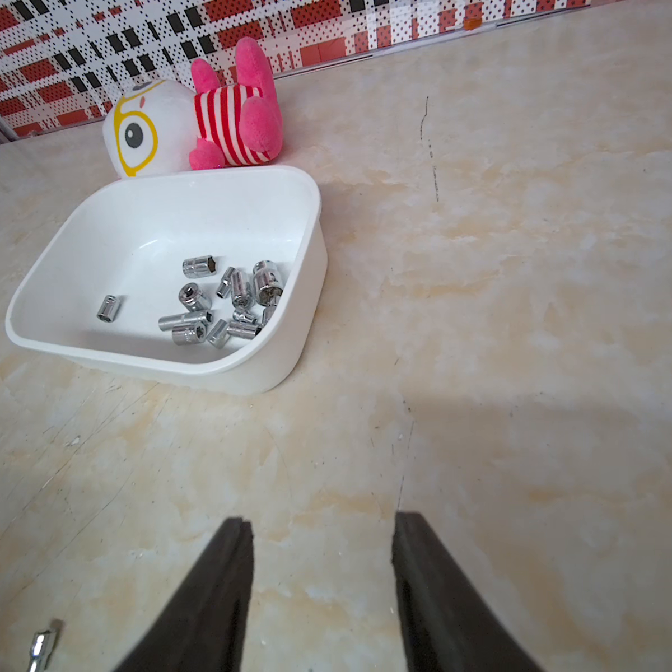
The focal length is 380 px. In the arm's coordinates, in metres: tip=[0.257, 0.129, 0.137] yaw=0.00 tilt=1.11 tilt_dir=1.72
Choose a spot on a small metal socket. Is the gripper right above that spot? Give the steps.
Small metal socket: at (200, 267)
Spot straight below the gripper: (387, 586)
Offset right in the picture ~ -0.141 m
Offset up in the picture ~ 0.227 m
Picture right, in the arm's axes = (cos(yaw), sin(yaw)) = (cos(0.00), sin(0.00)) = (1.000, 0.000)
Picture up, in the arm's axes = (-sin(yaw), cos(yaw)) = (0.000, 1.000)
Move = offset right * picture right + offset up * picture up = -0.141 * (1.000, 0.000) + 0.227 * (0.000, 1.000) = (-0.141, 0.227) m
Target = tip + move = (0.257, 0.129) + (-0.141, 0.227) = (0.116, 0.356) m
Distance to move = sqrt((-0.141)**2 + 0.227**2) = 0.267 m
Lined up (within 0.02 m)? 0.267 >= 0.02, so no
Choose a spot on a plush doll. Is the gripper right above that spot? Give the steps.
Plush doll: at (174, 129)
Spot straight below the gripper: (387, 586)
Offset right in the picture ~ -0.163 m
Offset up in the picture ~ 0.354 m
Picture right, in the arm's axes = (cos(yaw), sin(yaw)) = (cos(0.00), sin(0.00)) = (1.000, 0.000)
Picture up, in the arm's axes = (-sin(yaw), cos(yaw)) = (0.000, 1.000)
Move = offset right * picture right + offset up * picture up = -0.163 * (1.000, 0.000) + 0.354 * (0.000, 1.000) = (-0.163, 0.354) m
Target = tip + move = (0.257, 0.129) + (-0.163, 0.354) = (0.094, 0.483) m
Distance to move = sqrt((-0.163)**2 + 0.354**2) = 0.390 m
Lined up (within 0.02 m)? 0.390 >= 0.02, so no
